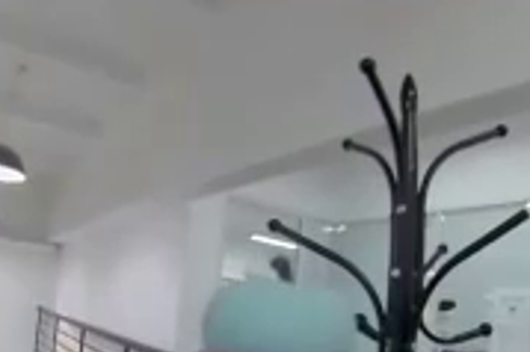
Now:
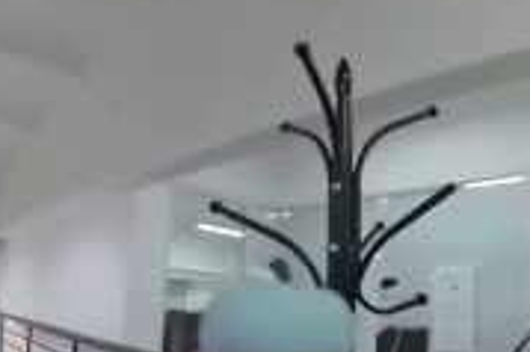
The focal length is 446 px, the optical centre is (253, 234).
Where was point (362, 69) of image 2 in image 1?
[427, 85]
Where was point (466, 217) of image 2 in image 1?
[527, 237]
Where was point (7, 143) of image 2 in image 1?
[68, 150]
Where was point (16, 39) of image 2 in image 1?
[78, 50]
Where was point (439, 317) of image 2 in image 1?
[497, 341]
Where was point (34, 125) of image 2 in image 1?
[94, 134]
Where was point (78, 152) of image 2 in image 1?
[137, 161]
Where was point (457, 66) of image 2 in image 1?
[522, 82]
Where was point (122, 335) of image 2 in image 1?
[173, 344]
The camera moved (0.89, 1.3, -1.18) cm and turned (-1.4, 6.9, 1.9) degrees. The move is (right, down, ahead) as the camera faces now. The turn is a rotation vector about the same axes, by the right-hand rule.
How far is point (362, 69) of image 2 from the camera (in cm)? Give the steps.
In image 1: (427, 85)
Lens distortion: too large to triangulate
Depth by eye ≈ 165.7 cm
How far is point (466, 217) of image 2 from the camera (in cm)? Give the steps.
In image 1: (527, 237)
Lens distortion: too large to triangulate
Depth by eye ≈ 321.8 cm
